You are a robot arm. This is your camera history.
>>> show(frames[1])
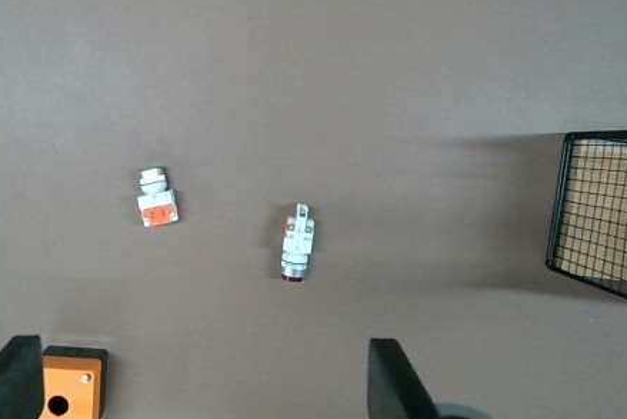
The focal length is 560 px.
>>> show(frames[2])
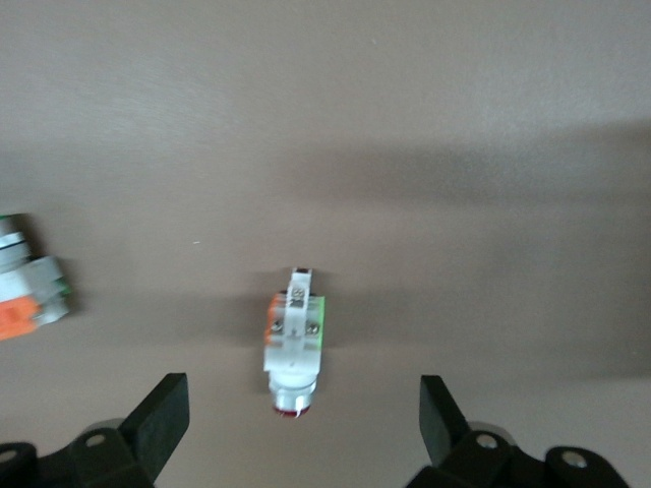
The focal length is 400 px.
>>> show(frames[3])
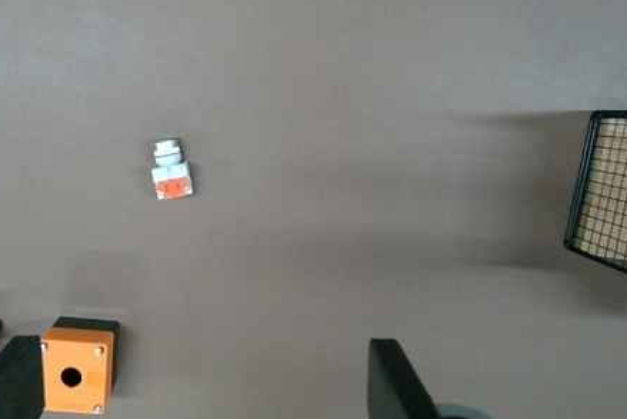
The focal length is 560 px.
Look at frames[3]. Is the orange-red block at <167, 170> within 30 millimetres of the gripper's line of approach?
nope
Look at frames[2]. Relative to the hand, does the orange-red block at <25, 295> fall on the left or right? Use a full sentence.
The side of the gripper that the orange-red block at <25, 295> is on is the left.
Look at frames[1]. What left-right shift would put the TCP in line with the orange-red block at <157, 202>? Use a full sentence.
The sideways correction needed to align the end effector with the orange-red block at <157, 202> is 79 millimetres left.
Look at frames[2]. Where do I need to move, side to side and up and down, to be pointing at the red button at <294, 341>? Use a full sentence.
The planar move that aligns the end effector with the red button at <294, 341> is 8 millimetres left and 9 millimetres up.
